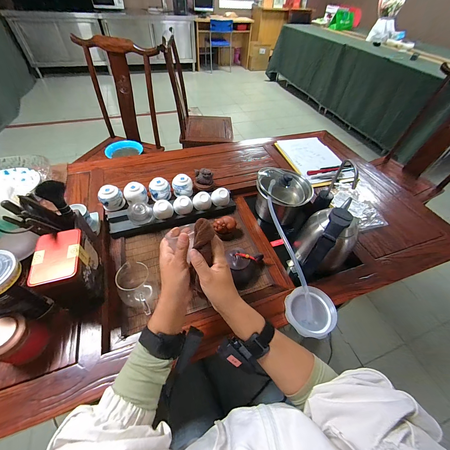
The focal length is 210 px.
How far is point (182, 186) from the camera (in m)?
0.679
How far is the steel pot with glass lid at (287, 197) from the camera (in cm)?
69.2
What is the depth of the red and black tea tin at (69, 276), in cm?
45.4
